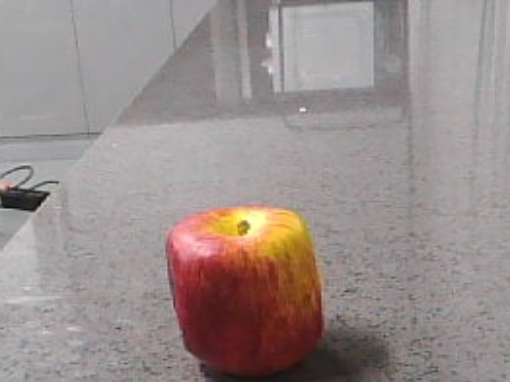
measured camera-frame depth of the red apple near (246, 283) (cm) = 39
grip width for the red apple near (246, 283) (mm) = 62
